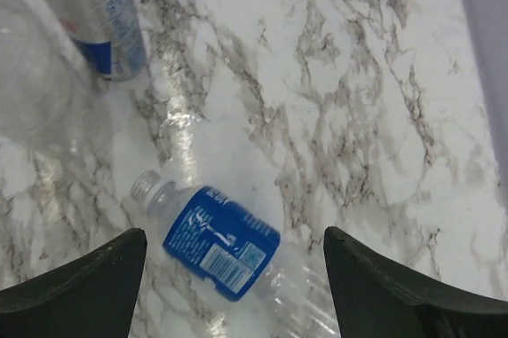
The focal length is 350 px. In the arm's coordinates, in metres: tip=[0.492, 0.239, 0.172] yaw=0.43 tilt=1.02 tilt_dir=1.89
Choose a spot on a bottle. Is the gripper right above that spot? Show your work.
Bottle: pixel (220, 241)
Going straight down, the gripper lands at: (215, 238)
Gap right in the picture ≈ 0.003 m
Gap up in the picture ≈ -0.003 m
Picture right, in the arm's axes = (cos(yaw), sin(yaw)) = (cos(0.43), sin(0.43)) = (0.909, 0.417)
Picture up, in the arm's axes = (-sin(yaw), cos(yaw)) = (-0.417, 0.909)
Move = gap right * picture right + gap up * picture up = 0.003 * (0.909, 0.417) + (-0.003) * (-0.417, 0.909) = (0.004, -0.001) m
Goal = tip + move = (0.492, 0.239) + (0.004, -0.001) = (0.496, 0.238) m
Length of the move = sqrt(0.004^2 + (-0.001)^2) = 0.004 m
Lined up (within 0.02 m)? 0.004 < 0.02, so yes
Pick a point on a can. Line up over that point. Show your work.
Can: pixel (94, 6)
Going straight down, the gripper lands at: (215, 238)
Gap right in the picture ≈ -0.076 m
Gap up in the picture ≈ 0.135 m
Picture right, in the arm's axes = (cos(yaw), sin(yaw)) = (cos(0.43), sin(0.43)) = (0.909, 0.417)
Picture up, in the arm's axes = (-sin(yaw), cos(yaw)) = (-0.417, 0.909)
Move = gap right * picture right + gap up * picture up = -0.076 * (0.909, 0.417) + 0.135 * (-0.417, 0.909) = (-0.125, 0.091) m
Goal = tip + move = (0.492, 0.239) + (-0.125, 0.091) = (0.367, 0.330) m
Length of the move = sqrt((-0.125)^2 + 0.091^2) = 0.155 m
Already lined up (within 0.02 m)? 0.155 >= 0.02, so no
